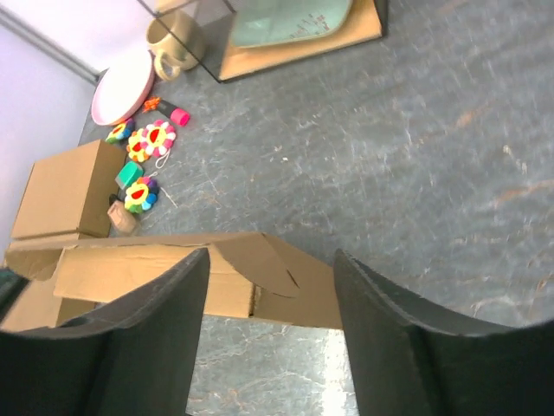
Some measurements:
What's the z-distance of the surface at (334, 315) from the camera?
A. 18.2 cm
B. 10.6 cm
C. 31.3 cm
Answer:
C
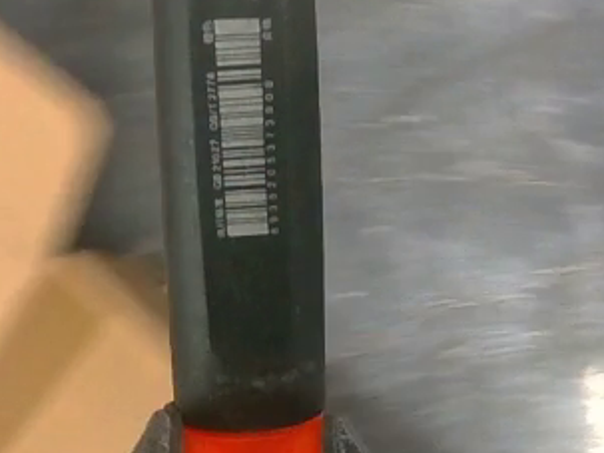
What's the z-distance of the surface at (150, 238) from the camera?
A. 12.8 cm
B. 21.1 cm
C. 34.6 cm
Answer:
C
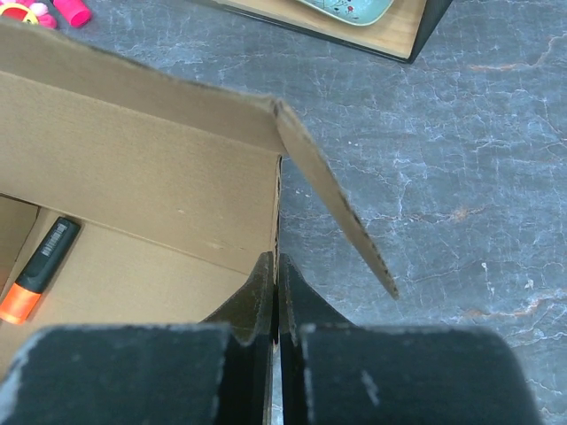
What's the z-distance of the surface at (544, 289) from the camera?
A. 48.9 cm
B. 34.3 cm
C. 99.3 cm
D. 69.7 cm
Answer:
B
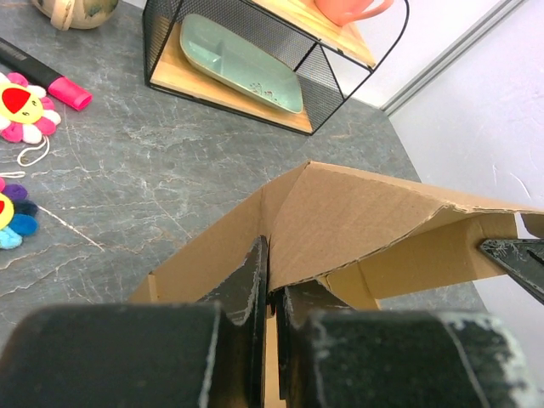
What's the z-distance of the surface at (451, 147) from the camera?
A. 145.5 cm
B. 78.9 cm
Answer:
B
